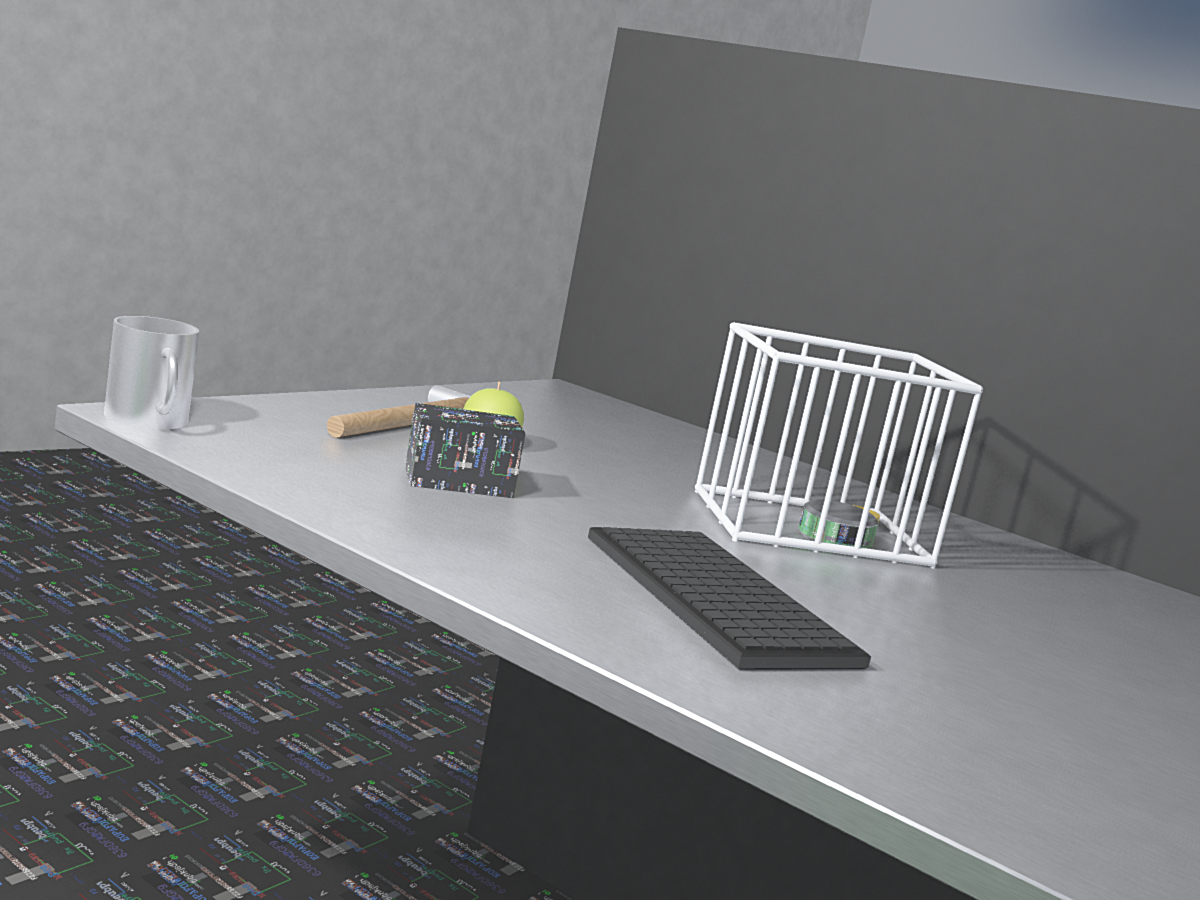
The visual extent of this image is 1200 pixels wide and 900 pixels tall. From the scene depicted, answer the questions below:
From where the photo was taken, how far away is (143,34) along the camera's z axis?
3747mm

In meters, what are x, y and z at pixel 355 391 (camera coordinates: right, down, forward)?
(-0.324, -0.078, 1.747)

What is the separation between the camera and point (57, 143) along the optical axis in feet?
12.033

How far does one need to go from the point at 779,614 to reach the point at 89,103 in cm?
320.0

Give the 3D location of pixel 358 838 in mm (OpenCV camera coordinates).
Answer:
(-407, 655, 2219)

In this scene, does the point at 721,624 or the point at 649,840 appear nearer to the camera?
the point at 721,624

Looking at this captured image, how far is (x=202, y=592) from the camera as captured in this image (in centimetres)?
310.3

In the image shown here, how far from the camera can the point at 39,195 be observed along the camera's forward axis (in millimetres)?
3675

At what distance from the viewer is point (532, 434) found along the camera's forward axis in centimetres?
170.3

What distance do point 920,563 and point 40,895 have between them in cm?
136.0

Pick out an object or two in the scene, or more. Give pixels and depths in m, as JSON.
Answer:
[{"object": "mug", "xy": [151, 372], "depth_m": 1.377}, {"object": "keyboard", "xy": [727, 601], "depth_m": 1.162}]

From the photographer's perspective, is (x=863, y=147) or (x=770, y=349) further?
(x=863, y=147)

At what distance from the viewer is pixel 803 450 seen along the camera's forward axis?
1855 millimetres

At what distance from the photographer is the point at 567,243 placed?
5185mm

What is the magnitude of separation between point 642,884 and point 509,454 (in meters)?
0.987

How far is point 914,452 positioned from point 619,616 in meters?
0.567

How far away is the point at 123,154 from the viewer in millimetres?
3810

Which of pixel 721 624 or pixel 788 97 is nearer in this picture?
pixel 721 624
